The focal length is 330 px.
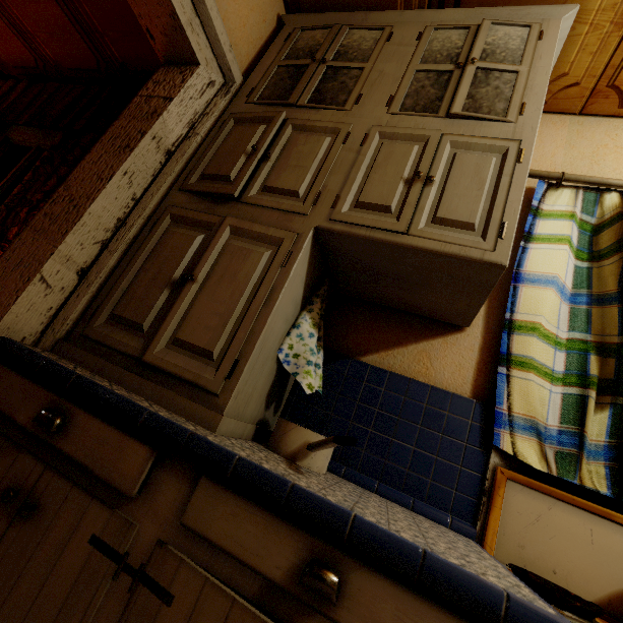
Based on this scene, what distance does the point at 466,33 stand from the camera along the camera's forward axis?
1432 millimetres

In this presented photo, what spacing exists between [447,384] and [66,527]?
4.12 feet

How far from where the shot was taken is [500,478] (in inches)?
43.3

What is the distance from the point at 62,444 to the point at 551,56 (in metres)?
2.07

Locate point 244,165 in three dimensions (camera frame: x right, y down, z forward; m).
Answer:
(-0.27, -0.59, 1.31)

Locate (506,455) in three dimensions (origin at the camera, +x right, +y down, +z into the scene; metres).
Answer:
(0.68, 0.50, 1.15)

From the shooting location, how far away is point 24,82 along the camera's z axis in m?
2.76

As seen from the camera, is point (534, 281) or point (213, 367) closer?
point (213, 367)

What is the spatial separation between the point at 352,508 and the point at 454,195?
3.18 ft

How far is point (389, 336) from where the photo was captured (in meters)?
1.44

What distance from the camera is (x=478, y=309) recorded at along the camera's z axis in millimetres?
1206

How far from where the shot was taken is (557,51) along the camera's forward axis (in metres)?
1.46

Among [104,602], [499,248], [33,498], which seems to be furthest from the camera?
[499,248]

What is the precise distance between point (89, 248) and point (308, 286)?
2.68 feet

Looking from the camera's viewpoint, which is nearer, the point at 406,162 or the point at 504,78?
the point at 406,162

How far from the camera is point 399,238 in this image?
1051 millimetres

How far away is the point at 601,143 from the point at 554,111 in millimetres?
307

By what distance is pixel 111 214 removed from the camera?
123 centimetres

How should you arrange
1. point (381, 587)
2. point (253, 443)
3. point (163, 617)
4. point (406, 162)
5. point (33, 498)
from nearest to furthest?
point (381, 587)
point (163, 617)
point (33, 498)
point (253, 443)
point (406, 162)

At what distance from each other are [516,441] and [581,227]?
3.26ft

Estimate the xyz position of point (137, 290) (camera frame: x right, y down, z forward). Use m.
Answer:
(-0.62, -0.08, 1.16)

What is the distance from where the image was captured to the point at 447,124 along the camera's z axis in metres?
1.22

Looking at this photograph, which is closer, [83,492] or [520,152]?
[83,492]
